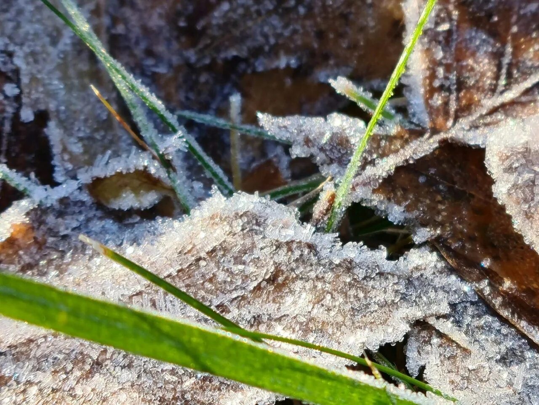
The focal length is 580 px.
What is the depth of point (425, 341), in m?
0.071
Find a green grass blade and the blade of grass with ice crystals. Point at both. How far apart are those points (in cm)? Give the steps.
Green grass blade: at (159, 282), depth ~ 6.2 cm
Blade of grass with ice crystals: at (155, 146), depth ~ 7.8 cm
Offset in the image plane ~ 1.6 cm
Depth offset = 7.8 - 6.2 = 1.6 cm
Straight-line distance = sqrt(offset in the image plane**2 + depth offset**2) = sqrt(1.6**2 + 1.6**2) = 2.3 cm
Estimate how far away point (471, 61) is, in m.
0.077
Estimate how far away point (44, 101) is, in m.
0.080
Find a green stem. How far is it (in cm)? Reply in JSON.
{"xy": [228, 125], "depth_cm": 8.4}
